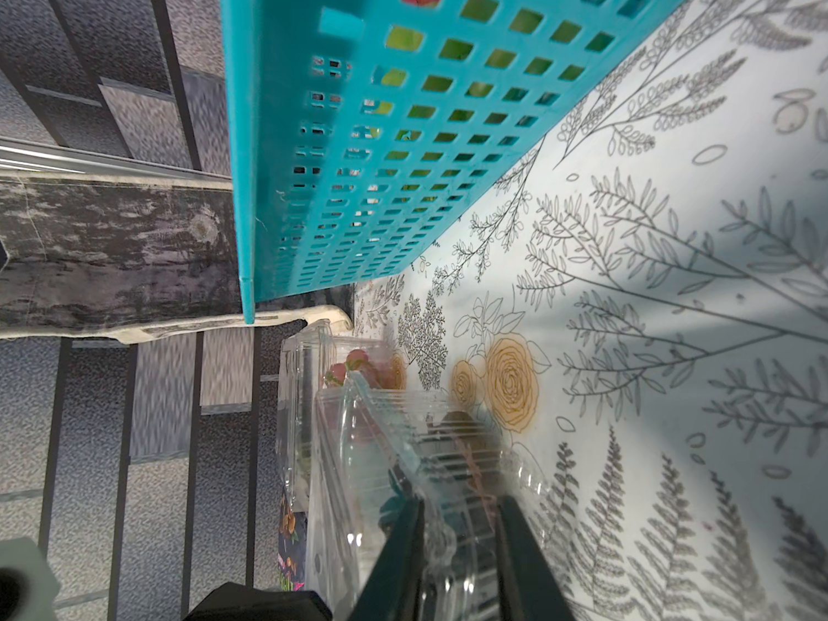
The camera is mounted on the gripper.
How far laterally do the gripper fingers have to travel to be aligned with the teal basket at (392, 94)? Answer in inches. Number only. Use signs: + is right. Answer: -0.7
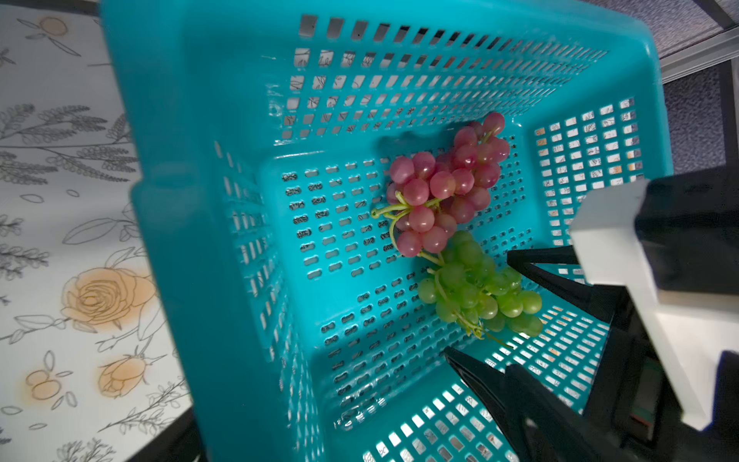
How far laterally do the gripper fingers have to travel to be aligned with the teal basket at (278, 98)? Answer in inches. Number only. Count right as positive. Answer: -1.7
